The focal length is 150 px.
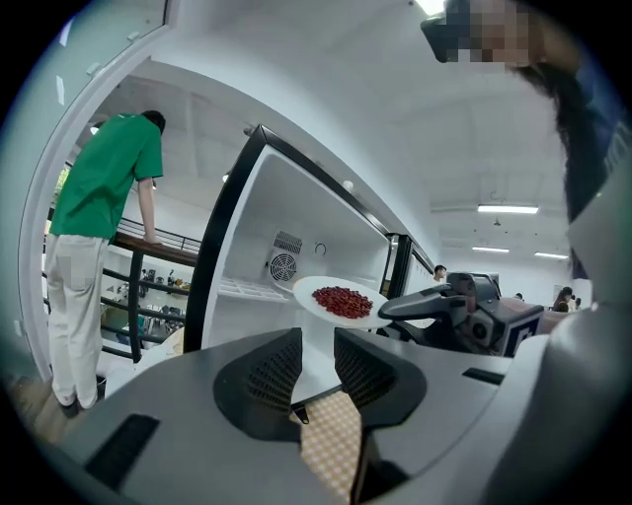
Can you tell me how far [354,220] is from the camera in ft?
1.05

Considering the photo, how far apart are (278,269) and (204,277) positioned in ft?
0.89

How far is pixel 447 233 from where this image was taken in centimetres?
417.0

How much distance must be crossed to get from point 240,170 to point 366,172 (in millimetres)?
1834

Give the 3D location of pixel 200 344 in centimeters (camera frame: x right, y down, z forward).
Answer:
(-13.7, 10.7, 13.2)

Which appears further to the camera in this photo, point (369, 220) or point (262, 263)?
point (262, 263)

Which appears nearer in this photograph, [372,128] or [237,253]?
[237,253]

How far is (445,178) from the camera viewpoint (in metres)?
2.45

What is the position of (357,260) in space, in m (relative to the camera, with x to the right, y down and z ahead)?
(0.125, 0.023, 0.452)

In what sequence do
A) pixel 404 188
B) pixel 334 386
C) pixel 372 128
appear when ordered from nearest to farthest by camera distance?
1. pixel 334 386
2. pixel 372 128
3. pixel 404 188

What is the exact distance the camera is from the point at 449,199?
117.85 inches

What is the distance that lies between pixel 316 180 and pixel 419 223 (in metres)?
3.56

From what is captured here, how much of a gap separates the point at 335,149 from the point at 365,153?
56.1 centimetres

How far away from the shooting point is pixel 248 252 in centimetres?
35.9

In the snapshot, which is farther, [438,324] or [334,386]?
[334,386]

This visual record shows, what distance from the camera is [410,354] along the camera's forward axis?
61mm

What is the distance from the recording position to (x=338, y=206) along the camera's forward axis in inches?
10.96

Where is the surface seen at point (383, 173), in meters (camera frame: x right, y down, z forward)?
(0.928, -1.134, 1.851)

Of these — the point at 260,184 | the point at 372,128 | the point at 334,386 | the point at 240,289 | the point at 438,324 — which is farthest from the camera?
the point at 372,128

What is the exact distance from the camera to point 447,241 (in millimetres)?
4462

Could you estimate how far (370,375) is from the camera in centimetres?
6.6

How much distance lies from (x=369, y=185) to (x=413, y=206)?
5.334 ft

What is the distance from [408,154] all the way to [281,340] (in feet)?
11.49
